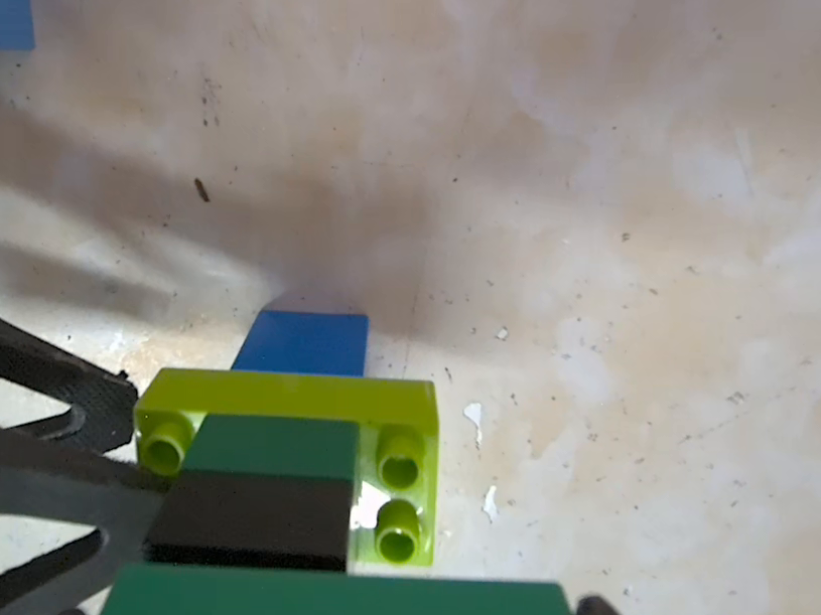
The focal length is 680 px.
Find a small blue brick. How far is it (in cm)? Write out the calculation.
Position in the image: (316, 344)
Edges: (246, 340), (367, 347)
Apparent span = sqrt((367 - 246)^2 + (347 - 340)^2) = 121 px
True span ≈ 3.2 cm
Distance from the camera = focal length * true span / apparent span = 680 * 3.2 / 121 = 18.0 cm
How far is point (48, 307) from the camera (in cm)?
20.2
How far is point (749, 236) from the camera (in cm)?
17.6
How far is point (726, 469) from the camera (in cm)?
19.3
